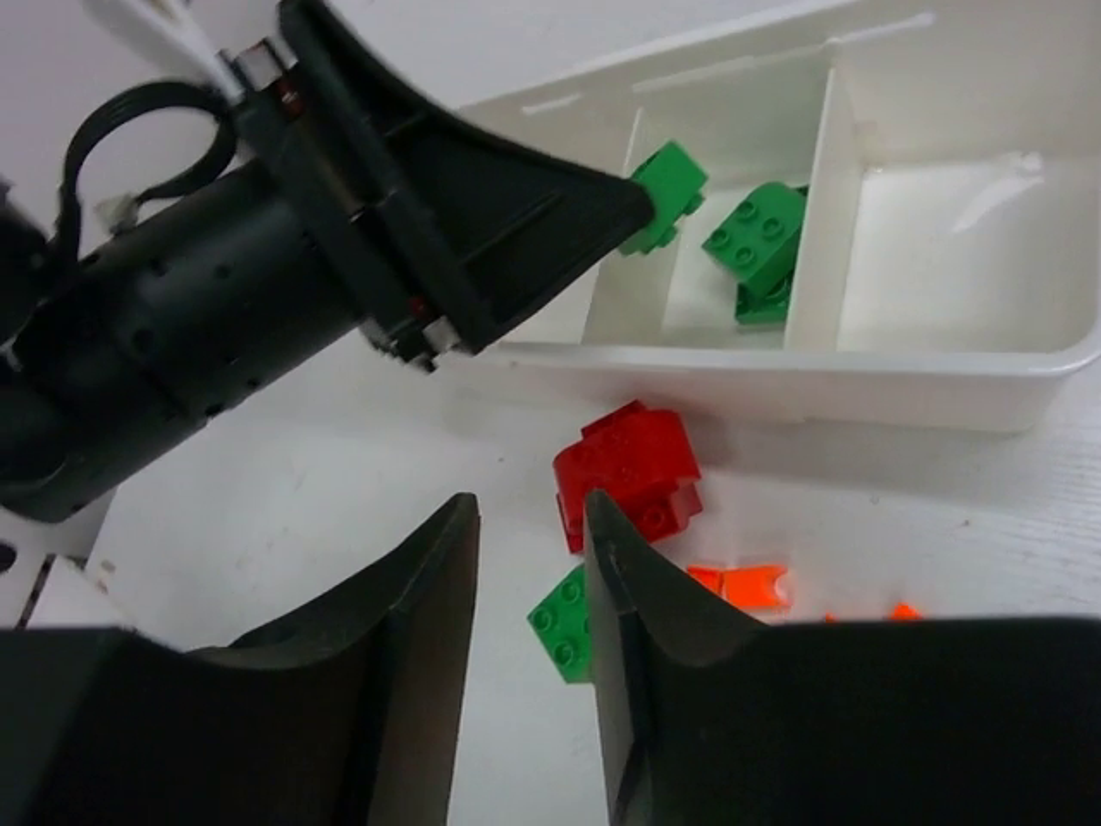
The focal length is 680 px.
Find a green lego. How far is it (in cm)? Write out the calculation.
Pixel: (559, 618)
Opposite edges: (555, 586), (563, 679)
Apparent size = √((563 − 555)² + (679 − 586)²) = 93 px
True size ≈ 3.4 cm
Depth = focal length × true size ÷ apparent size = 680 × 3.4 ÷ 93 = 24.9 cm
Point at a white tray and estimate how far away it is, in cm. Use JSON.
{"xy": [938, 121], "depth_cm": 27.1}
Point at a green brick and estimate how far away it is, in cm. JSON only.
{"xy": [754, 241], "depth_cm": 29.1}
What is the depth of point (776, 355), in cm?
21.6
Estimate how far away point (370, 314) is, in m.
0.179
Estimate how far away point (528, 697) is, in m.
0.332
